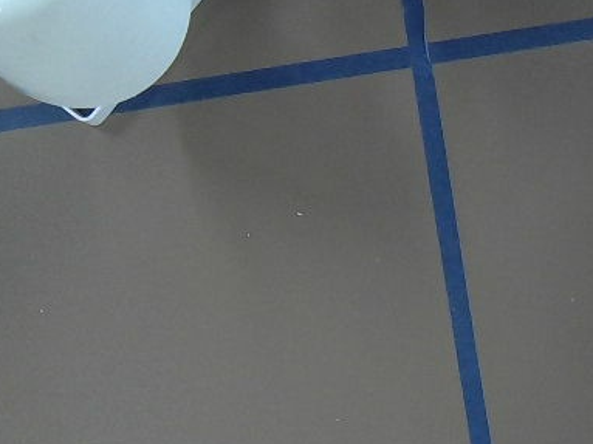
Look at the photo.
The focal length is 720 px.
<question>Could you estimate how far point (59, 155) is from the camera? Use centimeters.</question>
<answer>approximately 34.2 centimeters</answer>
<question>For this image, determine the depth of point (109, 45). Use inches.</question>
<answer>approximately 8.4 inches</answer>
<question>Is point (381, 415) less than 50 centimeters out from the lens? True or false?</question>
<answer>true</answer>
